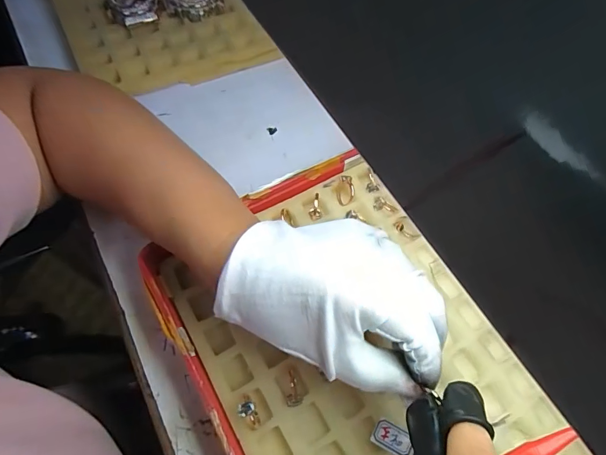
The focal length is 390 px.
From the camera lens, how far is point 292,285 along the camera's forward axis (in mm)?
184

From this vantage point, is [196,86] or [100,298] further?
[100,298]

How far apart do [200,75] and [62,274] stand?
22.40 inches

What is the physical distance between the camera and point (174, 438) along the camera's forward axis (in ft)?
0.82

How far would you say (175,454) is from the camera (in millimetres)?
246

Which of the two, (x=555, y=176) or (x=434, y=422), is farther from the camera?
(x=555, y=176)

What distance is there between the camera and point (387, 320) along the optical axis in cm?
17.3

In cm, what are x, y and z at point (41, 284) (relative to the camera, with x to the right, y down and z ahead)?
(-47.4, 10.5, 76.0)

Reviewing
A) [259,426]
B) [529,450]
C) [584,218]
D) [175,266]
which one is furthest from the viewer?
[584,218]

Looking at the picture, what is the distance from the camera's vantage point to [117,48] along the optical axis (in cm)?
37.2

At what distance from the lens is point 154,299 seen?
25.3cm

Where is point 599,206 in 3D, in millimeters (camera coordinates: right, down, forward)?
(415, -28, 519)

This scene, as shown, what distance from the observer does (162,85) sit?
0.37 m

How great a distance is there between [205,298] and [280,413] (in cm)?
8.9

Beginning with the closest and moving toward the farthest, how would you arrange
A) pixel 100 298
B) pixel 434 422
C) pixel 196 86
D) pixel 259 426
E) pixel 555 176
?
1. pixel 434 422
2. pixel 259 426
3. pixel 196 86
4. pixel 555 176
5. pixel 100 298

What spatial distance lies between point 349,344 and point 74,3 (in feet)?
1.37

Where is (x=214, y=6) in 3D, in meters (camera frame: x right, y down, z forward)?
(-0.083, -0.211, 0.389)

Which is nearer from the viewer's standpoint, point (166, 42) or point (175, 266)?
point (175, 266)

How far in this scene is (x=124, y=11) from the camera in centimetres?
37.3

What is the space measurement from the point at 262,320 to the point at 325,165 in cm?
14.4

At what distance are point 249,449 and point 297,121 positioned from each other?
0.26 metres

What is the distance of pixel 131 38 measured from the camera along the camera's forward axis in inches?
15.05

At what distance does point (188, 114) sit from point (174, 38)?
82 millimetres
